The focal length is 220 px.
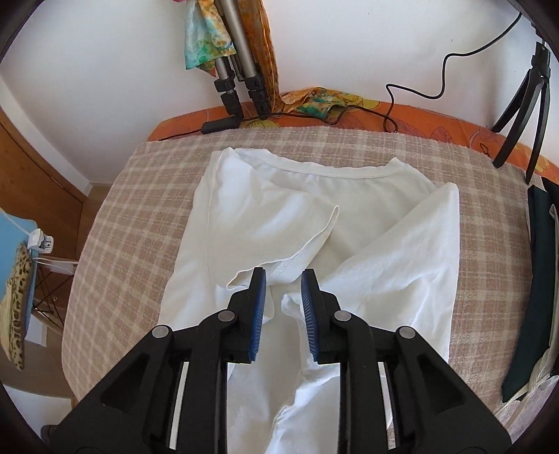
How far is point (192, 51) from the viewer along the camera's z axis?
0.187 metres

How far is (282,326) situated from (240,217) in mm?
107

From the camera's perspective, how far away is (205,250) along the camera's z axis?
0.633 ft

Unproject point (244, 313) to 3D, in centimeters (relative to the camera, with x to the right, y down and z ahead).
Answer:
(-1.4, 3.6, 7.8)

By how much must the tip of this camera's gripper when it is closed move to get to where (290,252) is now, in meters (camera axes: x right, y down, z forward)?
(0.006, -0.012, 0.036)

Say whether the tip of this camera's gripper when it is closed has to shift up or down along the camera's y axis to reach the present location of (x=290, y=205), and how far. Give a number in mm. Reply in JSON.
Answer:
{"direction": "up", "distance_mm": 50}

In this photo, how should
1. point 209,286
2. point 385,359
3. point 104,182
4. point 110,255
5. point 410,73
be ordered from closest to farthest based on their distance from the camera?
point 385,359, point 209,286, point 410,73, point 110,255, point 104,182

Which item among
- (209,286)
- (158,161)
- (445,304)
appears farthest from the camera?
(158,161)

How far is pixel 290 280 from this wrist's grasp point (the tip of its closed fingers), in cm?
3.8

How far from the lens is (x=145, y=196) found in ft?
0.914

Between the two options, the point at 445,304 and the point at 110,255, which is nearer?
the point at 445,304

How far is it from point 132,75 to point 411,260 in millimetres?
545

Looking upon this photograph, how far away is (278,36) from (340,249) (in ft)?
0.905

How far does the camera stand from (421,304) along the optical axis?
0.121 m

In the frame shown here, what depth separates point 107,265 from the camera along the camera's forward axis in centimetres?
23.6

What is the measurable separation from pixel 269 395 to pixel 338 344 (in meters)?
0.107

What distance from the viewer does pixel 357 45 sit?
0.195 meters

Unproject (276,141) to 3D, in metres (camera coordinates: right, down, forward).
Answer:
(-0.006, -0.097, 0.255)

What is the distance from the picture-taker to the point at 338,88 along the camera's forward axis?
0.868 ft

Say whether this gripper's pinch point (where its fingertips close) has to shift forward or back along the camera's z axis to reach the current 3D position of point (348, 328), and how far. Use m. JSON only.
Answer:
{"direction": "back", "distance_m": 0.059}

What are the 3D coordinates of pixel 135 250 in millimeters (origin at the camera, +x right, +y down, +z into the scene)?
(-187, 38, 233)

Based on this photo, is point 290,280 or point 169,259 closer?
point 290,280

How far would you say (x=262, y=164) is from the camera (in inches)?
9.07

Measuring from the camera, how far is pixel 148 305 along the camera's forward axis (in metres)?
0.190

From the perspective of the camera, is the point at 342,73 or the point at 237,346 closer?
the point at 237,346

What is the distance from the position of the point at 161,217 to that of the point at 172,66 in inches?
10.89

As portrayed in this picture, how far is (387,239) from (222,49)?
0.256 m
